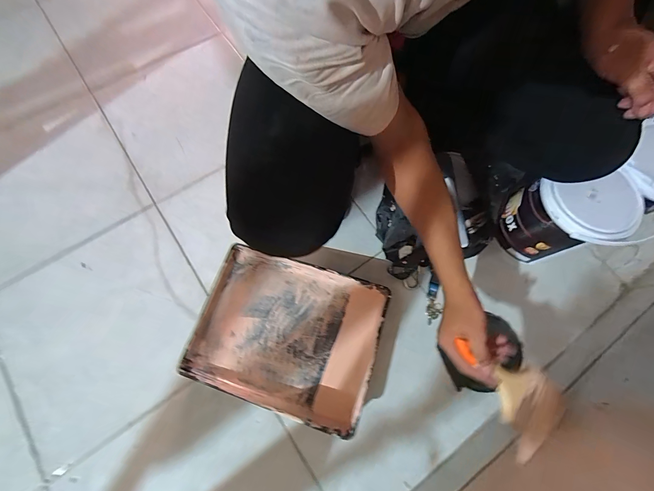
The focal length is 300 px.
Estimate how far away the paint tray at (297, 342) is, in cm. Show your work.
Edge pixels: (203, 307), (373, 367)
Real span ≈ 36.8 cm
Span in the image = sqrt((373 - 203)^2 + (367 - 307)^2) = 180 px
Depth = focal length * real span / span in the image = 300 * 36.8 / 180 = 61.3 cm
